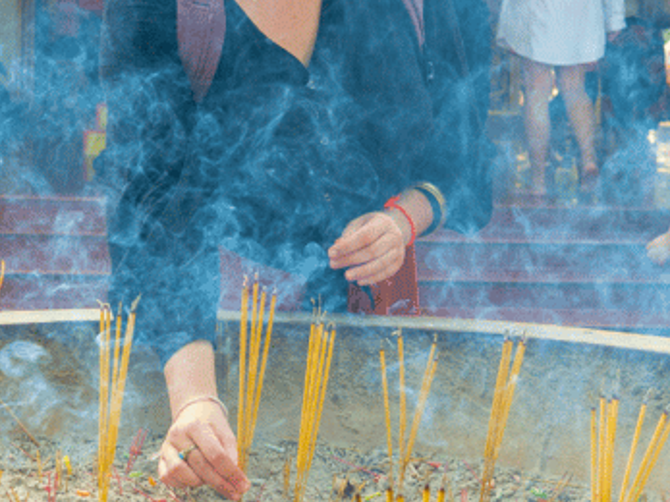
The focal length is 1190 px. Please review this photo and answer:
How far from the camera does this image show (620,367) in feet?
5.77

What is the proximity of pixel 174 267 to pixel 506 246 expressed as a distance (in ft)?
10.1

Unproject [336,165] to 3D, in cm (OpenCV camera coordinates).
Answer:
(0, -13, 177)

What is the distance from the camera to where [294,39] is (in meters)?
1.71

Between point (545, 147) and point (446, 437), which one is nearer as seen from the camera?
point (446, 437)

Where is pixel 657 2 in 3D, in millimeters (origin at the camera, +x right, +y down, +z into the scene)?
(2134, -1651, 8156)

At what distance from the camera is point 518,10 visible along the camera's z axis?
196 inches

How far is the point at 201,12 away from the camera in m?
1.61

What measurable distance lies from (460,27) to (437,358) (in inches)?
20.2

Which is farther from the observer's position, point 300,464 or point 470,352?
point 470,352

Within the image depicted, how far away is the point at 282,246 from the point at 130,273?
34cm

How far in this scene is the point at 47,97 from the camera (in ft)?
28.6

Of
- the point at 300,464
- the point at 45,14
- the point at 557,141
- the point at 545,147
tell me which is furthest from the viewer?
the point at 45,14

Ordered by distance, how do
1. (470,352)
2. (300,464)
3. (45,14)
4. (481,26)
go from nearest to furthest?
1. (300,464)
2. (470,352)
3. (481,26)
4. (45,14)

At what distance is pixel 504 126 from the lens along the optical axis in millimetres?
7801

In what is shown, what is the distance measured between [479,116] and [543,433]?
0.49 meters

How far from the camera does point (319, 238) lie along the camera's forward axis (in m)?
1.84

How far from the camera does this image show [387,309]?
1954mm

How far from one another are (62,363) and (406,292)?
1.86 ft

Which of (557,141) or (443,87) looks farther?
(557,141)

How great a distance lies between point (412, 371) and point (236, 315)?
31 centimetres

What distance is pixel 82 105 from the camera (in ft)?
28.0

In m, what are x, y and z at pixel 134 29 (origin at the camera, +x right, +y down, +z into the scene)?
(-0.27, -0.30, 1.60)
